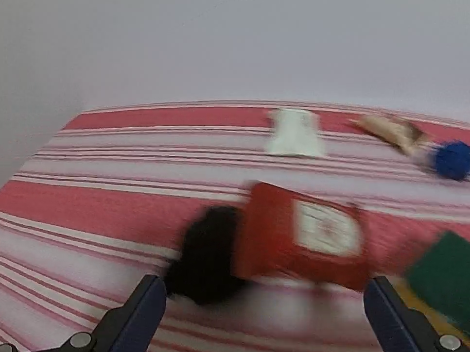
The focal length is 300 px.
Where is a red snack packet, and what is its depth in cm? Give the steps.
Location: (294, 233)
Edges: (238, 229), (364, 242)
Apparent span = √((364 - 238)² + (242 - 229)²) = 127 px
True span ≈ 6.7 cm
Distance from the camera = focal length · true span / apparent span = 300 · 6.7 / 127 = 15.8 cm
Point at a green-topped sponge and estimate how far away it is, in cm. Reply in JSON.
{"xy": [467, 286], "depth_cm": 12.0}
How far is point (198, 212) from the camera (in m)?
0.216
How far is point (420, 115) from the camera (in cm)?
32.6
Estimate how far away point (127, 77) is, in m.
0.371
